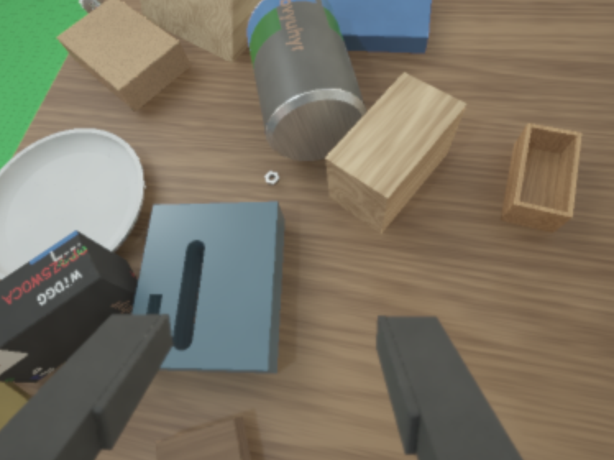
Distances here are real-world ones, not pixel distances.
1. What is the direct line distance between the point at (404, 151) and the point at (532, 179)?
about 4.4 in
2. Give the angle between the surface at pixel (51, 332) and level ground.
about 90 deg
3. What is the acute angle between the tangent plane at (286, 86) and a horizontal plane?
about 24 deg
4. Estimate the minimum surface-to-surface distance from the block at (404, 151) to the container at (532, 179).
about 1.8 in
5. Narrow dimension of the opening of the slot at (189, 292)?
about 0.5 in
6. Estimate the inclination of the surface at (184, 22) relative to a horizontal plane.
about 66 deg
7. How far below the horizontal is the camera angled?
about 66 deg
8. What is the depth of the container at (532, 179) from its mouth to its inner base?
about 0.9 in
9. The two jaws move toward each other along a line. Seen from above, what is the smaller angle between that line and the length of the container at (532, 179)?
about 71 deg
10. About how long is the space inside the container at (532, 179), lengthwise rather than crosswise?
about 2.4 in
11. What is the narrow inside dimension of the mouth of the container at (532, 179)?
about 1.1 in
